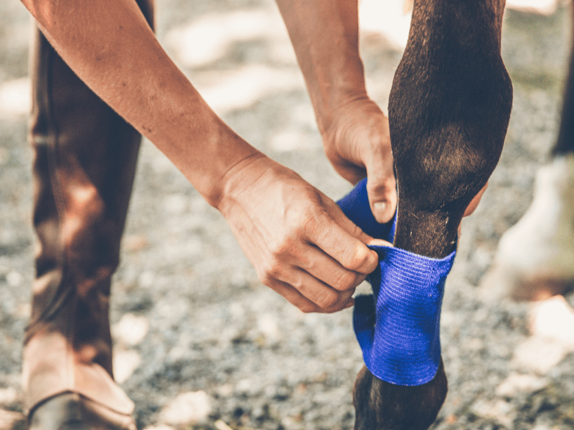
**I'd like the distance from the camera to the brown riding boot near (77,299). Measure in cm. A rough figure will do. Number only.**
120

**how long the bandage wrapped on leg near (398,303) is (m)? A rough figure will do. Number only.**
0.14

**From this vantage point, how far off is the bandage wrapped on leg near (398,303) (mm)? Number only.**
933

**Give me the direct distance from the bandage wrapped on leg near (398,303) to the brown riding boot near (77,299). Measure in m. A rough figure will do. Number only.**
0.36

